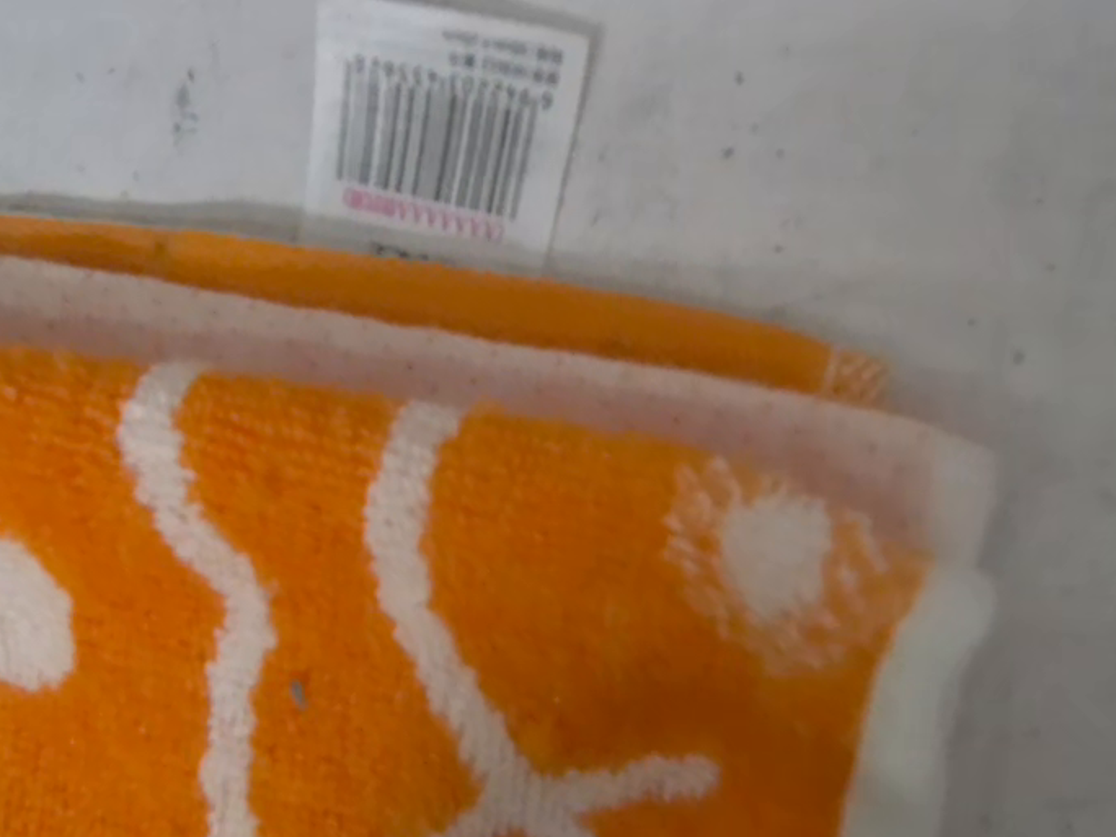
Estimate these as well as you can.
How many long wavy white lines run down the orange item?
There are two long wavy white lines.
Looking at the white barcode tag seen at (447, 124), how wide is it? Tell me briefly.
I'd put it at 3.1 centimeters.
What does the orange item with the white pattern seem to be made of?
Soft terry cloth, like a towel
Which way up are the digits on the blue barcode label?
The label is white, and they're upside down.
